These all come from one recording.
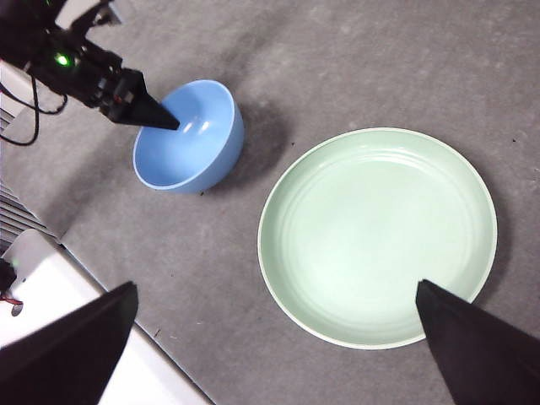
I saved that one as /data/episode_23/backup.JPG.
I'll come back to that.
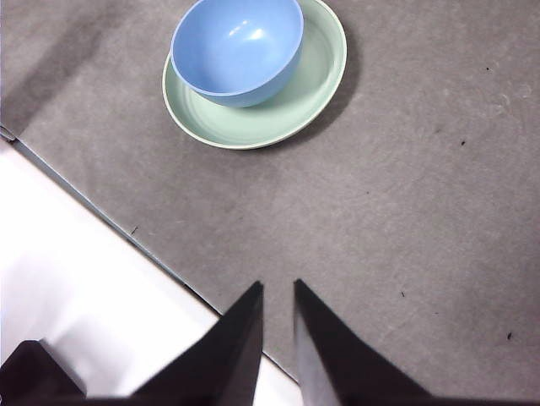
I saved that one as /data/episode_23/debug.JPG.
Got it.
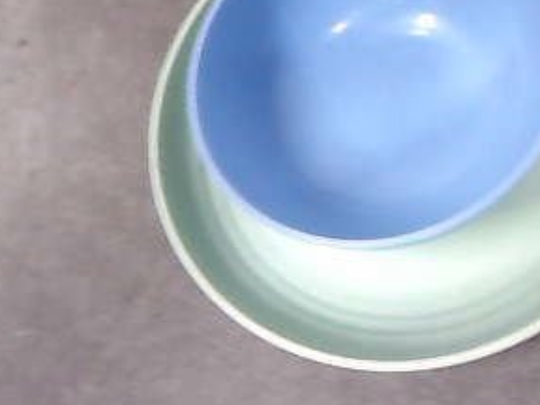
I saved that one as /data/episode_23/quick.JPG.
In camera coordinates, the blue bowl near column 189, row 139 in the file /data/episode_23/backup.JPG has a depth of 46.2 centimeters.
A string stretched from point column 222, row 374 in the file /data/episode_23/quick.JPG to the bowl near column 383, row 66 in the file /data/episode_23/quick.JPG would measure 14.0 centimeters.
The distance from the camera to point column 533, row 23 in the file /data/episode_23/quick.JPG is 29.8 centimeters.
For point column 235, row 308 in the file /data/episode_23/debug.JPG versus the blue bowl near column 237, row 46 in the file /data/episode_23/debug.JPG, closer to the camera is point column 235, row 308 in the file /data/episode_23/debug.JPG.
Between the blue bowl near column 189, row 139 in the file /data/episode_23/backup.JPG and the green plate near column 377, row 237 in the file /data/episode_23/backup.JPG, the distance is 25.5 centimeters.
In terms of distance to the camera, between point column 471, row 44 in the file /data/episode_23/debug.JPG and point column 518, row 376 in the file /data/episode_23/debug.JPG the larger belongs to point column 471, row 44 in the file /data/episode_23/debug.JPG.
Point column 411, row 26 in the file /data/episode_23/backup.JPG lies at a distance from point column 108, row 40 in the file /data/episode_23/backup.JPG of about 52.5 centimeters.
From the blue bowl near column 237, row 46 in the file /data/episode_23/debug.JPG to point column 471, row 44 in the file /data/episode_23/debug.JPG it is 23.9 centimeters.
